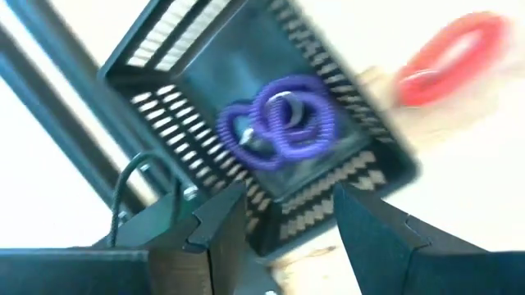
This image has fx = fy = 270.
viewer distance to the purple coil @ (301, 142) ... 0.173 meters.
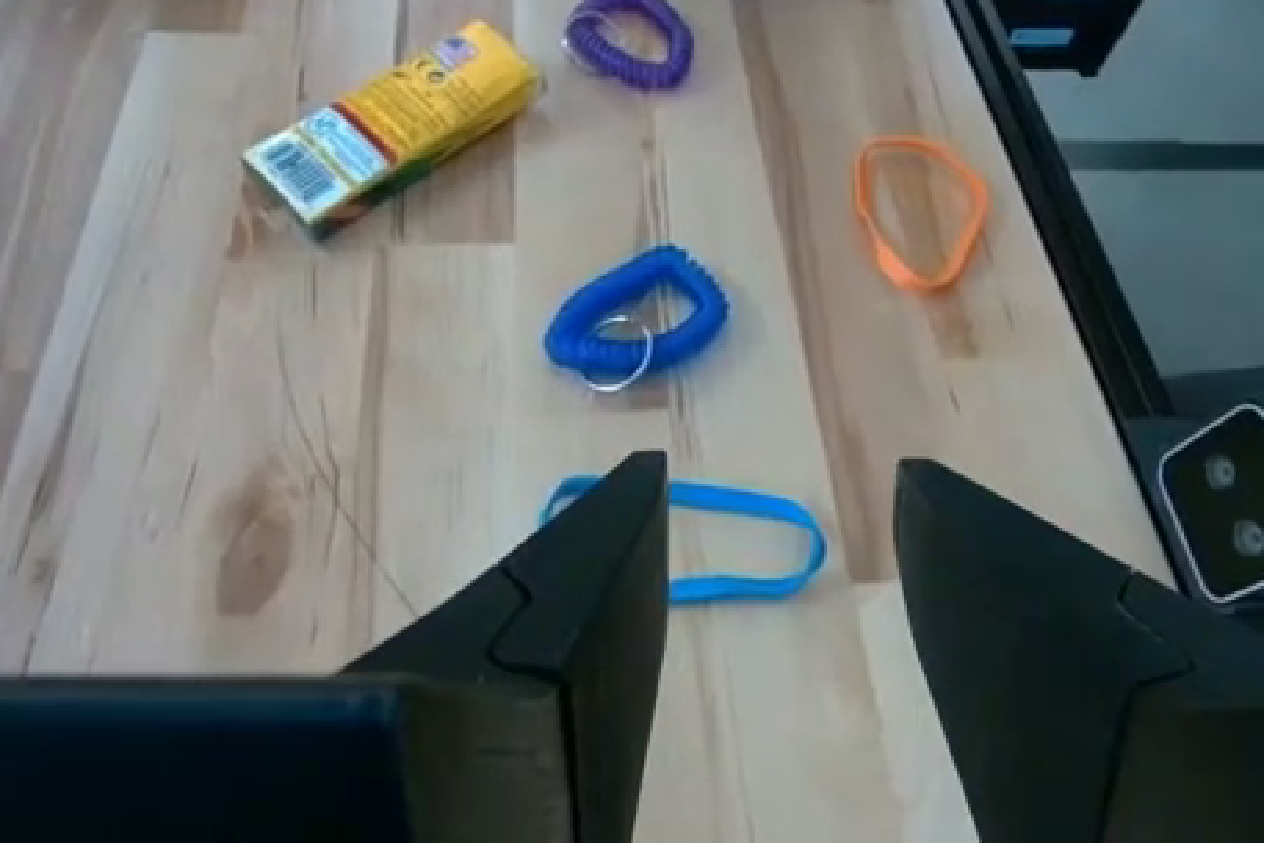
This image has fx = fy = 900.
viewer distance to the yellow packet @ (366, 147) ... 0.288 meters.
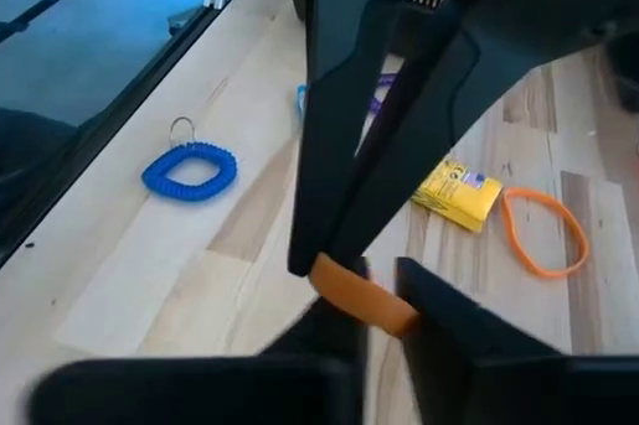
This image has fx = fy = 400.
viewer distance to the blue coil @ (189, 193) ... 0.250 meters.
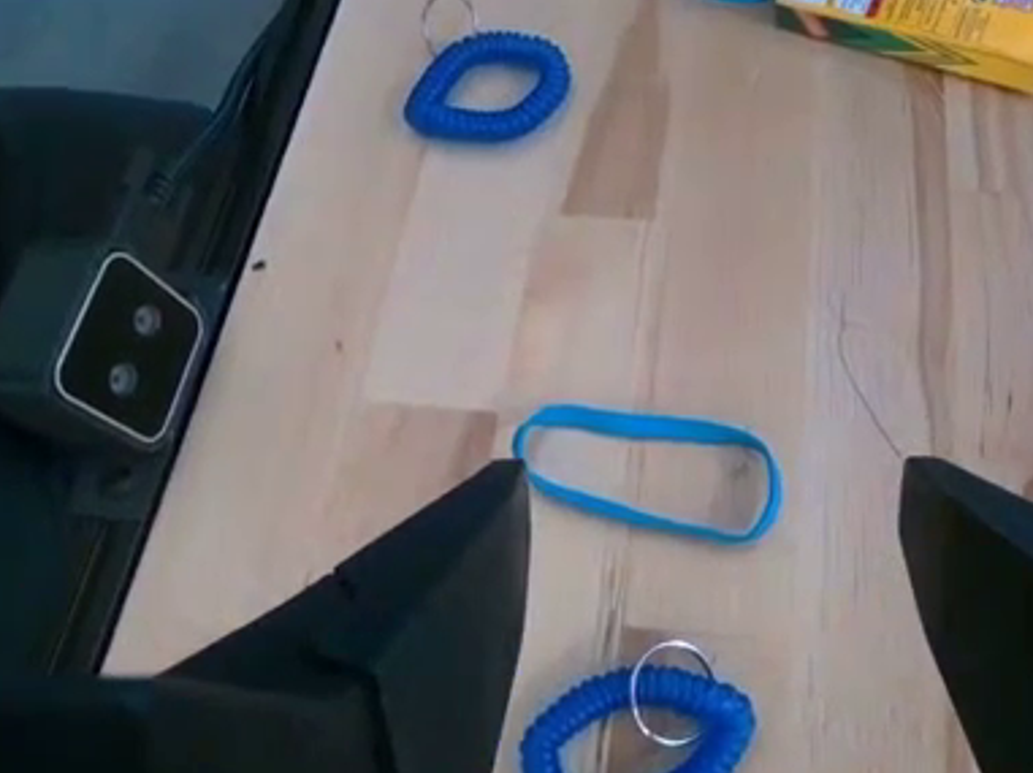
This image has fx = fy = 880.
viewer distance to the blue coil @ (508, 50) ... 0.313 meters.
